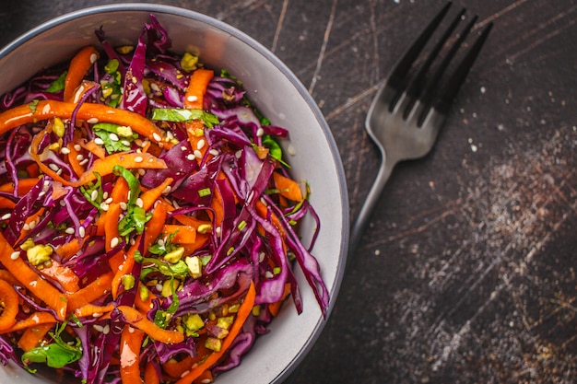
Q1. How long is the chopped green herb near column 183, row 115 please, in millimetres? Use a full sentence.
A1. In real life, the chopped green herb near column 183, row 115 is about 26 mm long.

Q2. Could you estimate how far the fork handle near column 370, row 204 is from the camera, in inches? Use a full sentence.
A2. The distance between the lens and the fork handle near column 370, row 204 is 16.7 in.

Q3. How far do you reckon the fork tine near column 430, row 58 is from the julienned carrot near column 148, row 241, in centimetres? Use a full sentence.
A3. A string stretched from the fork tine near column 430, row 58 to the julienned carrot near column 148, row 241 would measure 16.1 cm.

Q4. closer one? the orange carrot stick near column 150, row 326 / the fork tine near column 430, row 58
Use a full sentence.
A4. Checking the orange carrot stick near column 150, row 326 against the fork tine near column 430, row 58, the one with less depth is the orange carrot stick.

